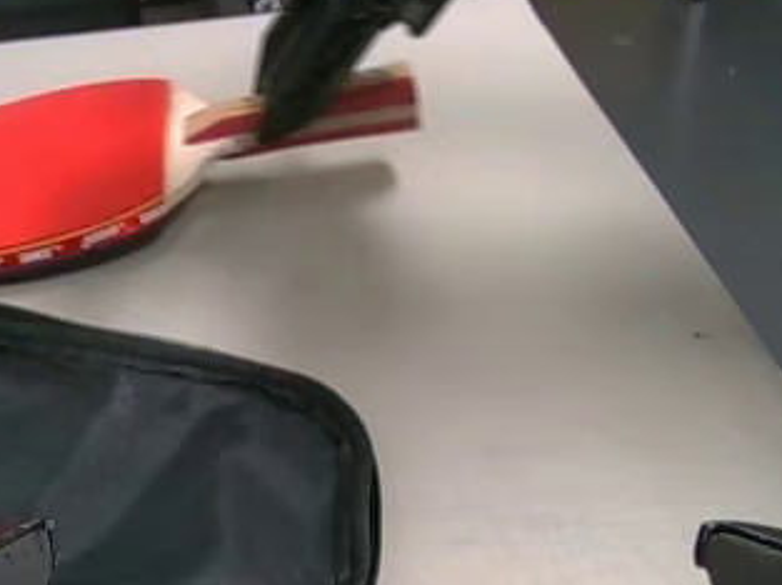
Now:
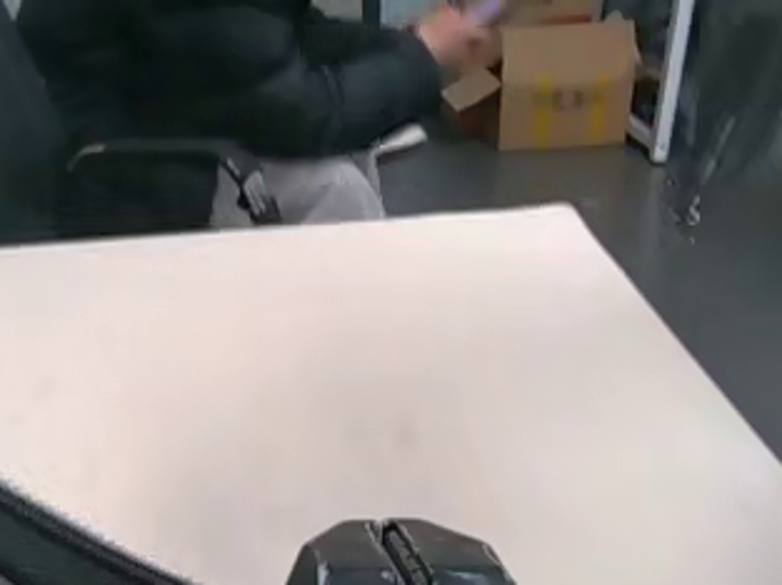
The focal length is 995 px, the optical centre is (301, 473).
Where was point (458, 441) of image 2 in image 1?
[387, 188]
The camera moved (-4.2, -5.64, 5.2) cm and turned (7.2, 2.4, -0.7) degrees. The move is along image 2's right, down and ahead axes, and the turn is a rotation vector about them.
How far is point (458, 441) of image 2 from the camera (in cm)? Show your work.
Same point in image 1: (387, 188)
Lens distortion: small
Corrected for the turn = (387, 188) rotated by (-7.2, -2.4, 0.7) degrees = (346, 321)
Shift in y = 321 − 441 = -120 px
Pixels from centre = 321 − 473 = -152 px
Depth = (focal length × move down − pixels from centre × move ahead) ÷ shift = (995 × (-5.64) − (-152) × 5.2) ÷ (-120) = (-5611.8 − (-790.4)) ÷ (-120) = -4821.4 ÷ (-120) = 40.2 cm
